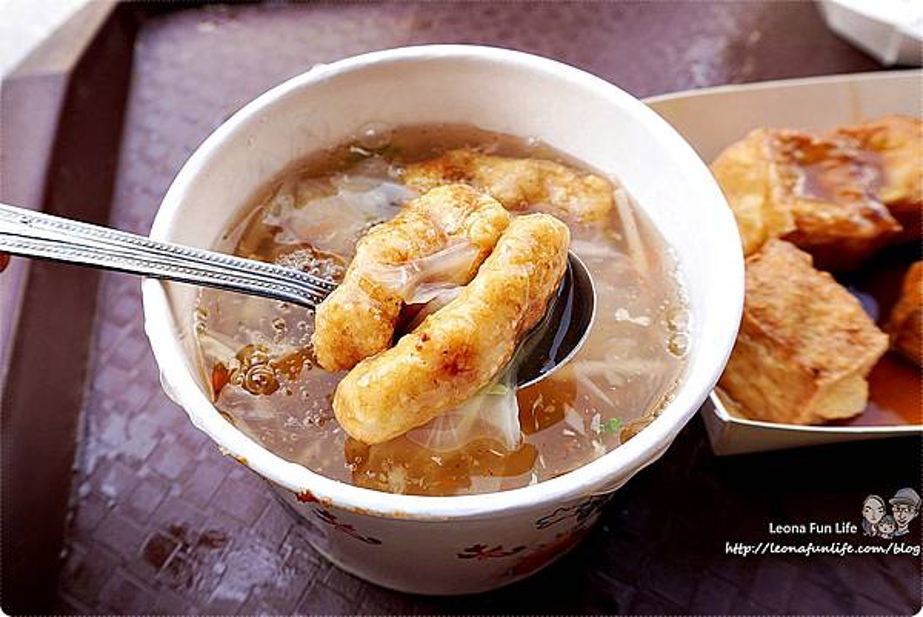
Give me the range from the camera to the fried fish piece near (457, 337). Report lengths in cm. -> Looks like 28.6 cm.
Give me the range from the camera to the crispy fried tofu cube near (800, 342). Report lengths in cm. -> Looks like 37.0 cm.
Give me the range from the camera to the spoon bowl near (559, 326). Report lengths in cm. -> Looks like 33.1 cm.
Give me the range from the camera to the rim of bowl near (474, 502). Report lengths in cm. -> Looks like 28.0 cm.
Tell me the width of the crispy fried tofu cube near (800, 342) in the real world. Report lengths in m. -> I'd put it at 0.041 m.
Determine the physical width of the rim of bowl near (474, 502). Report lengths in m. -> 0.123 m wide.
